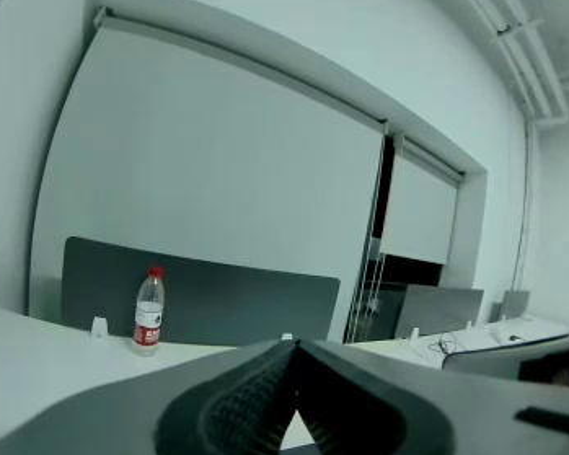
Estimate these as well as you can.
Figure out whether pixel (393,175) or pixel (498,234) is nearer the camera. That would be pixel (393,175).
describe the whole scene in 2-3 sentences An indoor workspace seen through a wide-angle wrist camera, with white desks fitted with dark divider panels. A clear plastic bottle with a red cap stands on the desk at left, and large pale roller blinds cover most of the windows behind. Dark gripper parts fill the bottom of the frame.
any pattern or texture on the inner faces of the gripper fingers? Yes, the dark inner faces show a fine mesh-like or grid texture.
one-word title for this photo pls Office
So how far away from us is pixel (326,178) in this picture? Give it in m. 0.985 m.
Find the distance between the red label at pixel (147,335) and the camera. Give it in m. 0.531 m or so.
